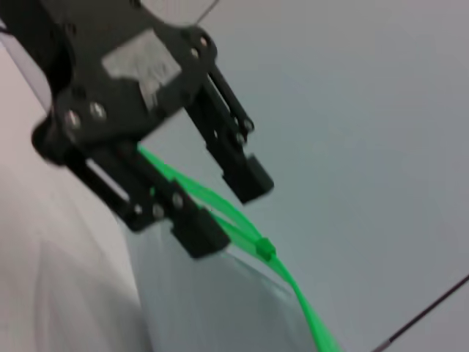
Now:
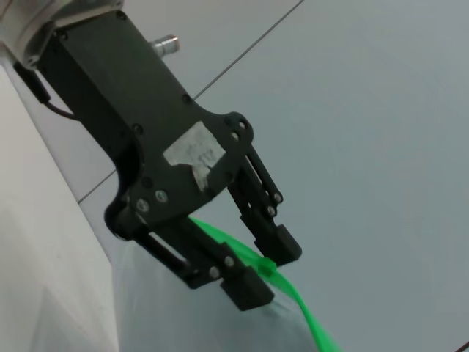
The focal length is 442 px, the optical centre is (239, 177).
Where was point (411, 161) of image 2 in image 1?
[407, 101]
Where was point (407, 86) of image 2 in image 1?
[401, 21]
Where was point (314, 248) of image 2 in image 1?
[309, 196]
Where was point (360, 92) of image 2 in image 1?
[353, 32]
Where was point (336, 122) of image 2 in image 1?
[329, 65]
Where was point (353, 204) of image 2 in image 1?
[348, 150]
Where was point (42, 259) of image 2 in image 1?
[29, 218]
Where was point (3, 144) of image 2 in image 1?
out of view
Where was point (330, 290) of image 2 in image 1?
[327, 237]
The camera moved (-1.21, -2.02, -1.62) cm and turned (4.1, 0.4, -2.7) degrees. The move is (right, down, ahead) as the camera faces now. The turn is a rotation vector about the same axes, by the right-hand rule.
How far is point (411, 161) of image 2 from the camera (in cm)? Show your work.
Same point in image 1: (407, 101)
Lens distortion: small
Corrected for the turn = (407, 101) rotated by (-4.1, -0.4, 2.7) degrees = (405, 141)
Disparity in y = 141 - 161 = -20 px
Pixels from centre = 141 - 177 = -36 px
Depth = (focal length * move down - pixels from centre * move ahead) / disparity = (442 * (-2.02) - (-36) * (-1.62)) / (-20) = (-892.84 - 58.32) / (-20) = -951.16 / (-20) = 47.6 cm
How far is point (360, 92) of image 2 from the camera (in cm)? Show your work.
Same point in image 1: (353, 32)
Lens distortion: small
Corrected for the turn = (353, 32) rotated by (-4.1, -0.4, 2.7) degrees = (353, 72)
Disparity in y = 72 - 92 = -20 px
Pixels from centre = 72 - 177 = -105 px
Depth = (focal length * move down - pixels from centre * move ahead) / disparity = (442 * (-2.02) - (-105) * (-1.62)) / (-20) = (-892.84 - 170.1) / (-20) = -1062.94 / (-20) = 53.1 cm
